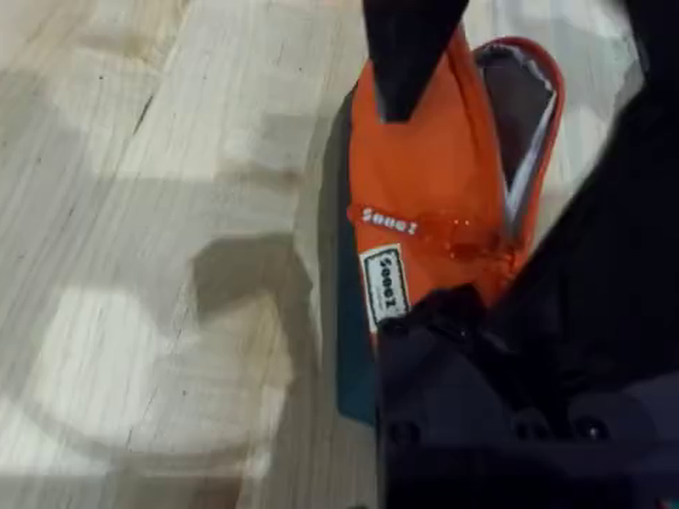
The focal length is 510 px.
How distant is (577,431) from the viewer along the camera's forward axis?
12.1cm

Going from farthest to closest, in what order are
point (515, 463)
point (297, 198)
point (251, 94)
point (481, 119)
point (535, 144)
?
point (251, 94)
point (297, 198)
point (535, 144)
point (481, 119)
point (515, 463)

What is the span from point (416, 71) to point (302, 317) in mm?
137

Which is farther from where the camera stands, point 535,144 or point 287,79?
point 287,79

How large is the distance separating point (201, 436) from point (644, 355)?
17.9cm

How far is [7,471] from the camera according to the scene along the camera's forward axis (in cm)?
19.4

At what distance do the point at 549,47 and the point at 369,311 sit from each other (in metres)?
0.341

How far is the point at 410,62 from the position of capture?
15.8 centimetres

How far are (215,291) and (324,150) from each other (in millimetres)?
112

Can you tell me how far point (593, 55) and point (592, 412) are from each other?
429 millimetres

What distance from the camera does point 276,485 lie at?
21.8 centimetres

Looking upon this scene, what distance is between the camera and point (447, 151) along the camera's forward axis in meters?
0.216

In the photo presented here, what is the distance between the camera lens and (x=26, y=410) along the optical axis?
205mm

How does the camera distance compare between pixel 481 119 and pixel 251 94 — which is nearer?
pixel 481 119

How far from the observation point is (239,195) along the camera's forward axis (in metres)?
0.277

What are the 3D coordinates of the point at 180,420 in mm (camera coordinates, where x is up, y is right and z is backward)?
(-70, -66, -219)

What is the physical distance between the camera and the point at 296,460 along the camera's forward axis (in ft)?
0.738

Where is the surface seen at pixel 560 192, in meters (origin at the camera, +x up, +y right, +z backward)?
(0.043, 0.157, -0.358)

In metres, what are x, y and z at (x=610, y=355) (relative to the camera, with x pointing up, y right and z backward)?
(-0.024, 0.064, -0.118)

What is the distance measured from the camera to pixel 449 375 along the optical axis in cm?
13.5

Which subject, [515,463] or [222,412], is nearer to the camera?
[515,463]

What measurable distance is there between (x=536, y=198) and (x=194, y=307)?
161 mm

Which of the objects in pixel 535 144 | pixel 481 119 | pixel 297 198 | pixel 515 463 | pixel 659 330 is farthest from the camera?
pixel 297 198
